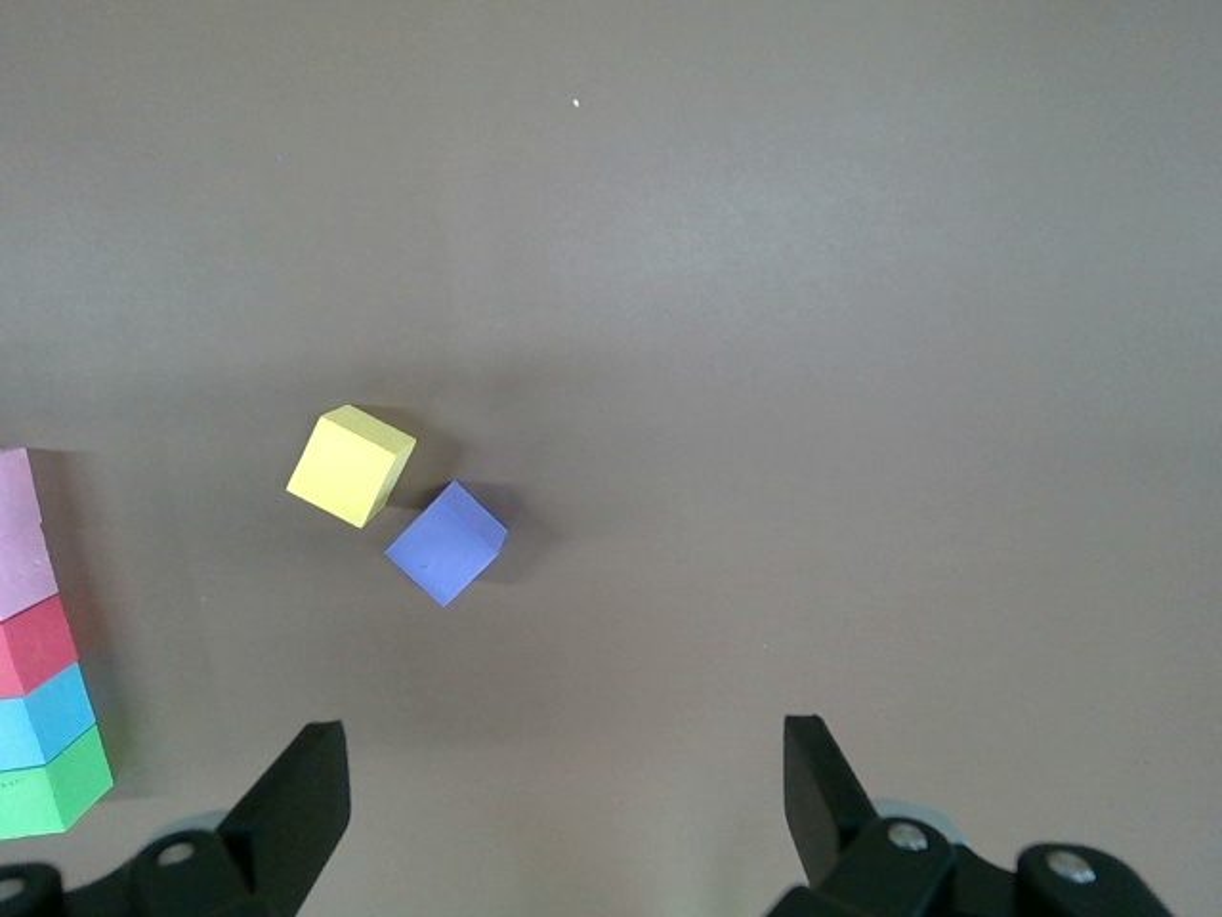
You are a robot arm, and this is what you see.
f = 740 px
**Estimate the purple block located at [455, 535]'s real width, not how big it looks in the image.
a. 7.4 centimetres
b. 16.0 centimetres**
a. 7.4 centimetres

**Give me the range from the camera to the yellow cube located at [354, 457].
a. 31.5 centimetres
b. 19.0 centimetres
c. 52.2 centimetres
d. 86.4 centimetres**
c. 52.2 centimetres

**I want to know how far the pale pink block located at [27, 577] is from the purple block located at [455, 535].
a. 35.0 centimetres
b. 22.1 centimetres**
a. 35.0 centimetres

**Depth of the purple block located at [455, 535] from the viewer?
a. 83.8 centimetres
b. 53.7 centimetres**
b. 53.7 centimetres

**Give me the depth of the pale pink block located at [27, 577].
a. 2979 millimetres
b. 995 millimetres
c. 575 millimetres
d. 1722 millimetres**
c. 575 millimetres

